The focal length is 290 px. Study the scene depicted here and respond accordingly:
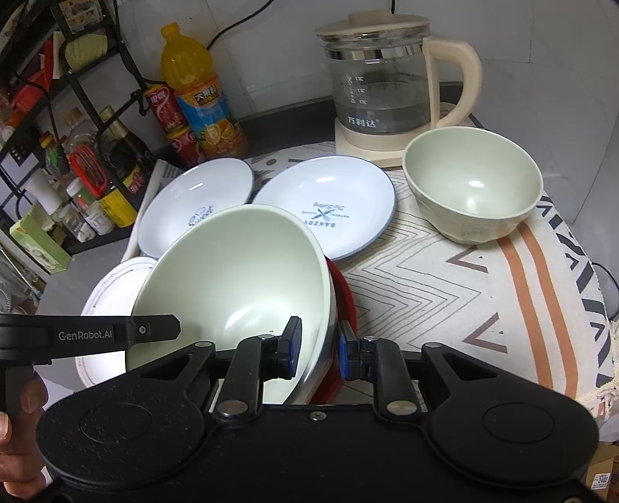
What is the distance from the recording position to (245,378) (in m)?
0.07

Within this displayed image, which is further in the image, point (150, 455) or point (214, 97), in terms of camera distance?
point (214, 97)

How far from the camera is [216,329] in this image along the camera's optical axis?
198 mm

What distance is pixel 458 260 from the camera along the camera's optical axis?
0.28 metres

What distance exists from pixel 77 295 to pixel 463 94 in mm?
731

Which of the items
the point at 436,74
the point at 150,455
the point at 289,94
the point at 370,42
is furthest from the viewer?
the point at 289,94

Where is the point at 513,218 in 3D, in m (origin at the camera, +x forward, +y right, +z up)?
(0.209, 0.170, 0.032)

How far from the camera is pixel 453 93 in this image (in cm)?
44.7

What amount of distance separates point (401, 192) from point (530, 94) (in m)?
0.47

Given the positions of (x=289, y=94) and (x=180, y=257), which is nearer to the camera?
(x=180, y=257)

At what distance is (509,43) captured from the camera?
351 millimetres

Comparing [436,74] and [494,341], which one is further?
[436,74]

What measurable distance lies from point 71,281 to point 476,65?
0.80 metres

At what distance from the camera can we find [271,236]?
0.585ft

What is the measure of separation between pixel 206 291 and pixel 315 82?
44.6 cm

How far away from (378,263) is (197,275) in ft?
0.61

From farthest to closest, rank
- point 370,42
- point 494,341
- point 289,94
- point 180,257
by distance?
point 289,94 → point 370,42 → point 494,341 → point 180,257

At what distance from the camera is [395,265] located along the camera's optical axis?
0.970 ft

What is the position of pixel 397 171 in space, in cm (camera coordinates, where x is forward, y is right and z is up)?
(38.0, 11.0, 11.6)

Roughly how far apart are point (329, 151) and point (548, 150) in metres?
0.61

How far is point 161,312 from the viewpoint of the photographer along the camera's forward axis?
17.7cm

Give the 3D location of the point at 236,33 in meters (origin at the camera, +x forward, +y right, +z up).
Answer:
(0.376, -0.142, 0.384)

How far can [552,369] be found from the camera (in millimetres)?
188
